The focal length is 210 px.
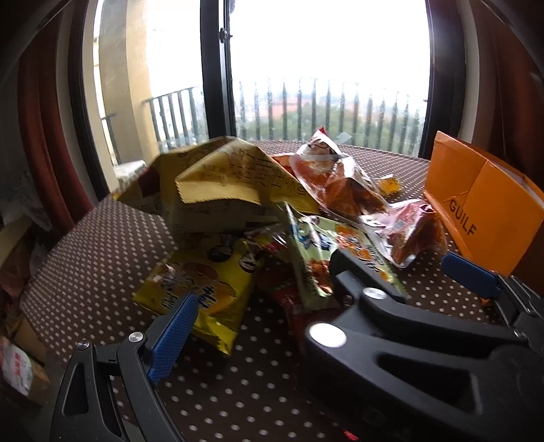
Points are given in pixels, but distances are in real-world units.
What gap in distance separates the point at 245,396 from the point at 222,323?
48 mm

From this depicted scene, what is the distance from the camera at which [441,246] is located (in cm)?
17.3

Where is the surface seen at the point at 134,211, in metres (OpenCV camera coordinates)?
(-0.201, -0.036, 0.251)

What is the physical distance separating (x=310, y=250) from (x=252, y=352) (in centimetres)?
7.5

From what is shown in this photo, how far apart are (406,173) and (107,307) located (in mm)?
492

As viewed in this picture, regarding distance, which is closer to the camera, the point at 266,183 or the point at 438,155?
the point at 266,183

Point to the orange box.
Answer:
[483,201]

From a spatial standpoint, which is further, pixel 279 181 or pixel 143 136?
pixel 143 136

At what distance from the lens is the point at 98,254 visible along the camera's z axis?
18.4cm

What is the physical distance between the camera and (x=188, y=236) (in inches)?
6.51

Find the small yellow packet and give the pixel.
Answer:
(201, 292)

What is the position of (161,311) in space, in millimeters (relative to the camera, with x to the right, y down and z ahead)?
(-76, 49, 119)

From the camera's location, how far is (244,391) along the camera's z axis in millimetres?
98

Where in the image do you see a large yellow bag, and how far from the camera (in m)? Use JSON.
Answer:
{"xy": [231, 180], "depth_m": 0.136}

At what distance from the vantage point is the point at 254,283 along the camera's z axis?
0.488 ft

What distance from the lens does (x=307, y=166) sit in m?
0.222

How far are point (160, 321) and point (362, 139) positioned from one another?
1.947m

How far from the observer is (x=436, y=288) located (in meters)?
0.147

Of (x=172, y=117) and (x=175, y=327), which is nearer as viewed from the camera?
(x=175, y=327)

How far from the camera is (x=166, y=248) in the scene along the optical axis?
192 mm
